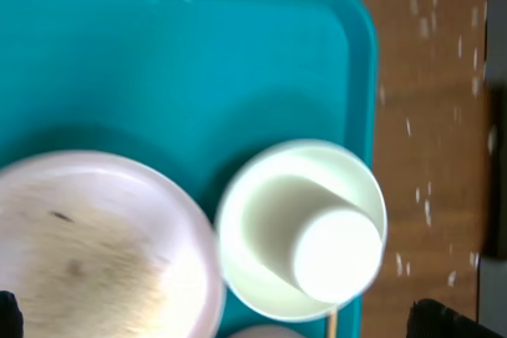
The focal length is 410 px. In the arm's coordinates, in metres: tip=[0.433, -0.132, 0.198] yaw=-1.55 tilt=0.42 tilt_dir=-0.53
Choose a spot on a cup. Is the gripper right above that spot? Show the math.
Cup: at (315, 240)
Spot straight below the gripper: (152, 192)
Error right in the image ≈ 0.085 m
Error up in the image ≈ -0.018 m
Image right, in the arm's axes = (cos(yaw), sin(yaw)) = (cos(-1.55), sin(-1.55)) = (0.021, -1.000)
Image up, in the arm's axes = (-sin(yaw), cos(yaw)) = (1.000, 0.021)
Move = error right · image right + error up · image up = 0.085 · (0.021, -1.000) + (-0.018) · (1.000, 0.021) = (-0.016, -0.085) m
Target = tip + move = (0.433, -0.132) + (-0.016, -0.085) = (0.417, -0.217) m
Length of the move = √((-0.016)² + (-0.085)²) = 0.086 m
Lined up (within 0.02 m)? 0.086 ≥ 0.02, so no
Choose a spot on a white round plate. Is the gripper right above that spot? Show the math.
White round plate: at (312, 159)
Spot straight below the gripper: (152, 192)
Error right in the image ≈ 0.101 m
Error up in the image ≈ 0.025 m
Image right, in the arm's axes = (cos(yaw), sin(yaw)) = (cos(-1.55), sin(-1.55)) = (0.021, -1.000)
Image up, in the arm's axes = (-sin(yaw), cos(yaw)) = (1.000, 0.021)
Move = error right · image right + error up · image up = 0.101 · (0.021, -1.000) + 0.025 · (1.000, 0.021) = (0.027, -0.100) m
Target = tip + move = (0.433, -0.132) + (0.027, -0.100) = (0.460, -0.232) m
Length of the move = √(0.027² + (-0.100)²) = 0.104 m
Lined up (within 0.02 m)? 0.104 ≥ 0.02, so no
